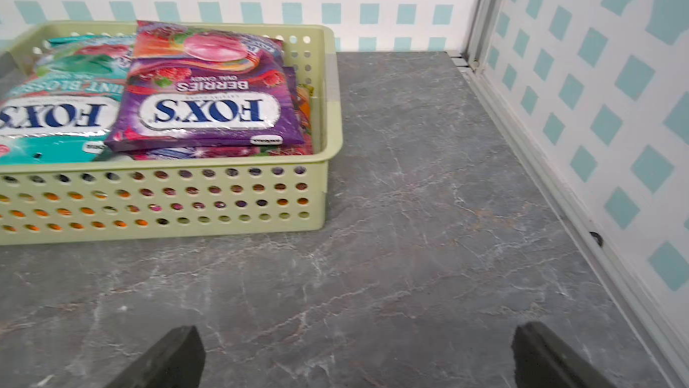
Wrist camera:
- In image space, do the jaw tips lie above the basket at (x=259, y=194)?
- no
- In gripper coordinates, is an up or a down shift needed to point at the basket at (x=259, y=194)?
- down
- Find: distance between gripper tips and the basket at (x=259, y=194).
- 166 millimetres
